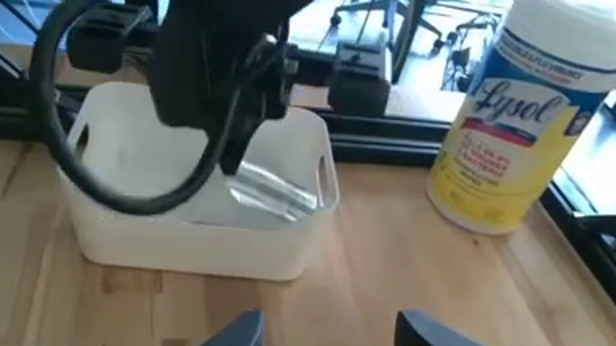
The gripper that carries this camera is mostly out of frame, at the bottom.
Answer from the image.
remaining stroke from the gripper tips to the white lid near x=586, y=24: 32 cm
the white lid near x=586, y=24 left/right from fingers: right 21 cm
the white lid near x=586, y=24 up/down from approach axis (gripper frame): up 7 cm
